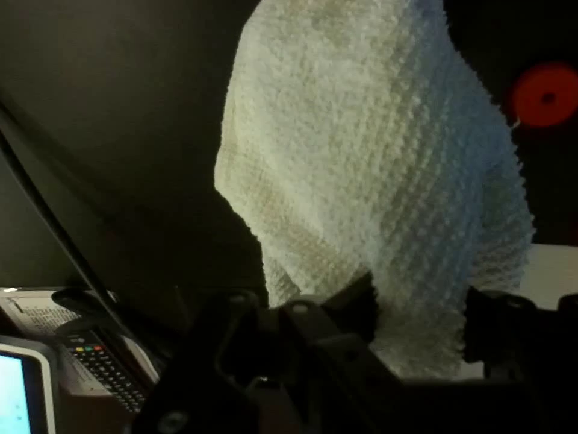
Operator: Say the depth of the remote control at (x=108, y=364). Report lengths in centimetres.
Robot: 51.2 centimeters.
Operator: Say the depth of the spot at pixel (x=90, y=156). Report lengths in centimetres.
Robot: 33.7 centimeters.
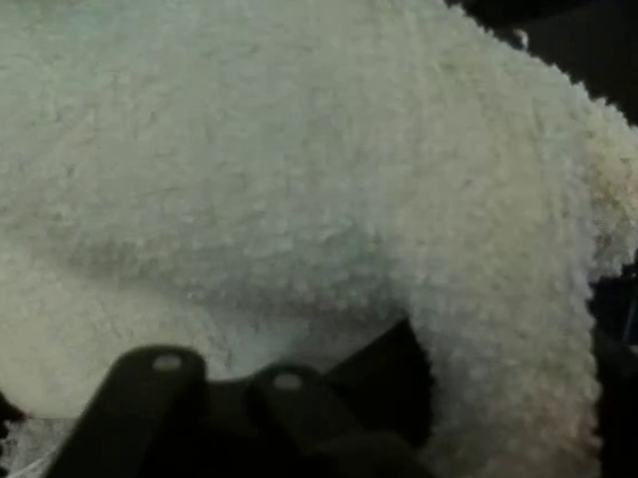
Operator: Say the depth of the spot at pixel (x=540, y=288). Report lengths in centimetres.
Robot: 12.7 centimeters.
Operator: Say the depth of the spot at pixel (x=468, y=256). Report lengths in centimetres.
Robot: 12.6 centimeters.
